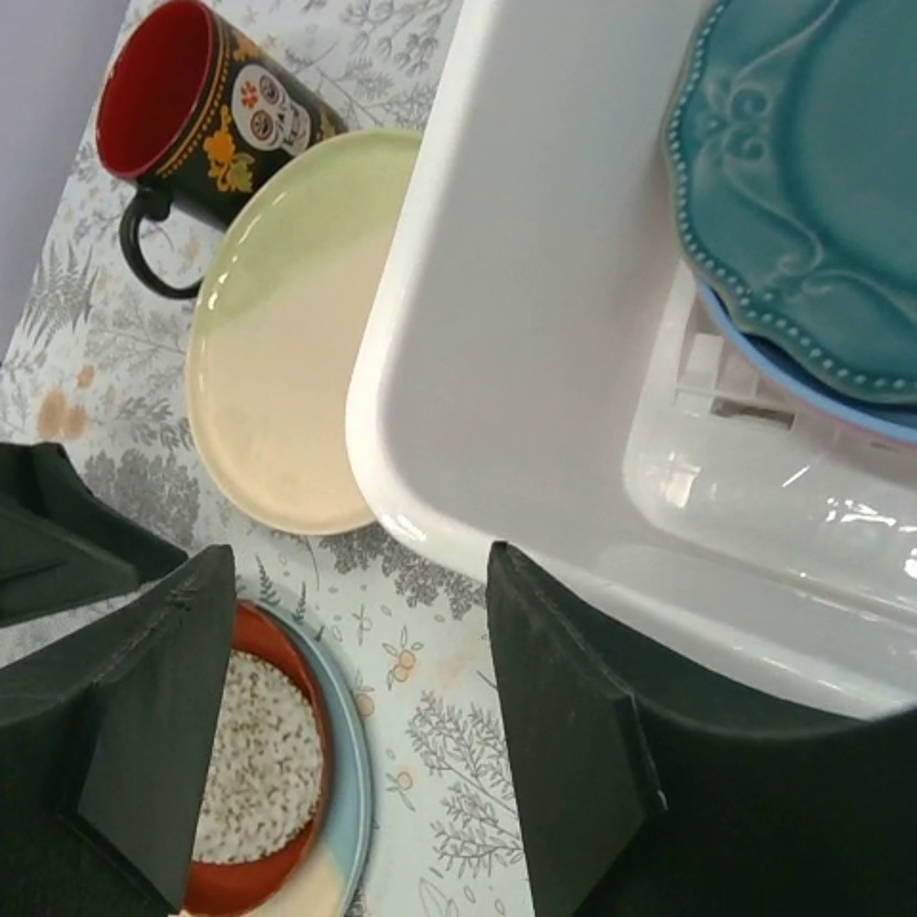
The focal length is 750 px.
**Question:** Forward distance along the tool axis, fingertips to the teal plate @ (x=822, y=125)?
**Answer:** Roughly 16.0 centimetres.

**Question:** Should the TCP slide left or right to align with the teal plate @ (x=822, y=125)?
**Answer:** Right.

